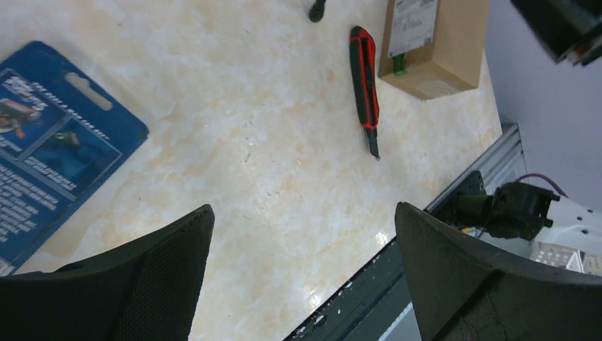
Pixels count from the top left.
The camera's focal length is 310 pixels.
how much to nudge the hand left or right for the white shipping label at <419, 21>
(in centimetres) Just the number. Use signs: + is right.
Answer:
15.6
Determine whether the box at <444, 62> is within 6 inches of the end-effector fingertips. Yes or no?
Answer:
No
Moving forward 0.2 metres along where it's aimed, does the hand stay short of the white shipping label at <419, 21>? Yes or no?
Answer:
Yes
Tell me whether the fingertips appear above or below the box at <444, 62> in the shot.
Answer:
Below
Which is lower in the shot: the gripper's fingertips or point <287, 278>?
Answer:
Point <287, 278>
